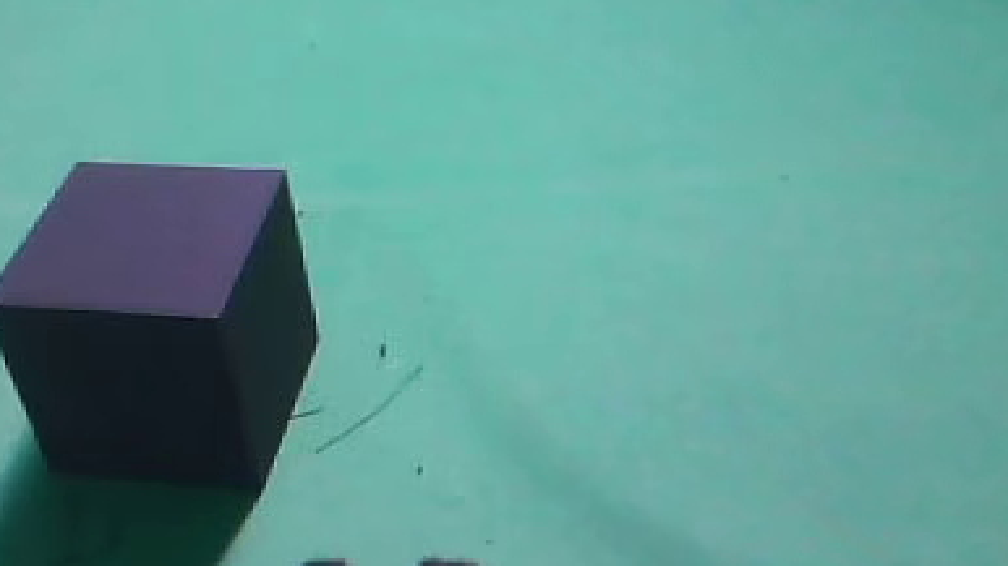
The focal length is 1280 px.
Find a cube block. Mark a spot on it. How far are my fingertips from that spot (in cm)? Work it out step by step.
Where the fingertips would meet: at (374, 549), depth ≈ 12.1 cm
Cube block: at (152, 316), depth ≈ 27.7 cm
Forward = object depth - fingertip depth = 27.7 - 12.1 = 15.6 cm
Right of the fingertips ≈ -5.0 cm
Down from the fingertips ≈ -1.8 cm
Total distance = √(forward² + right² + down²) = √(15.6² + (-5.0)² + (-1.8)²) = 16.5 cm
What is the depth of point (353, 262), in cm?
37.3
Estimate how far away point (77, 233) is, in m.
0.303
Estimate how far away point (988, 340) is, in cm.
32.0
